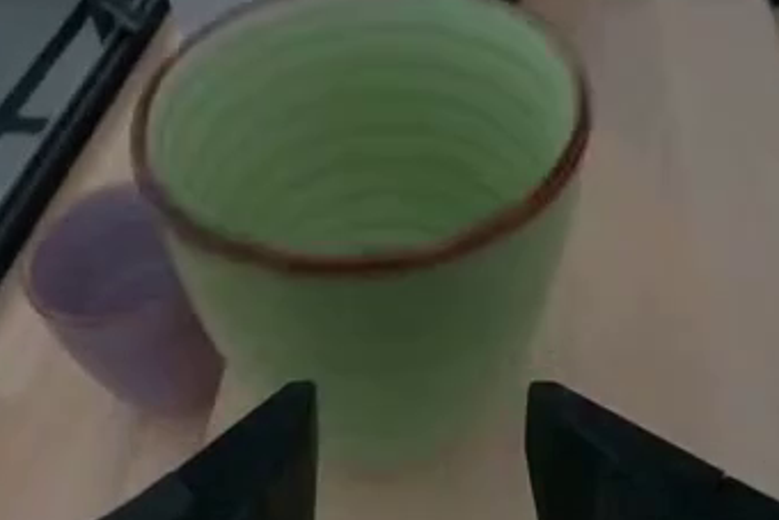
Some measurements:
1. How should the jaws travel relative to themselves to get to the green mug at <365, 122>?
The fingertips need to go 1.1 cm left, 3.2 cm up and 9.2 cm forward.
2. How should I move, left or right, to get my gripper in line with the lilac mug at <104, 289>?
It's left for the lilac mug at <104, 289>.
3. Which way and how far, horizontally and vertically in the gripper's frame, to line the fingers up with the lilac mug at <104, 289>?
To line the gripper up with the lilac mug at <104, 289> in its own frame, it should move 14.2 cm left and 6.8 cm down.
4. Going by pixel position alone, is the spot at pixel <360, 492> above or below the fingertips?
The spot at pixel <360, 492> appears below the fingertips in the image.
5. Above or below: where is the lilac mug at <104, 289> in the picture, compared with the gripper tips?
The lilac mug at <104, 289> appears above the gripper tips in the picture.
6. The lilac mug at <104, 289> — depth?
36.8 cm from the camera.
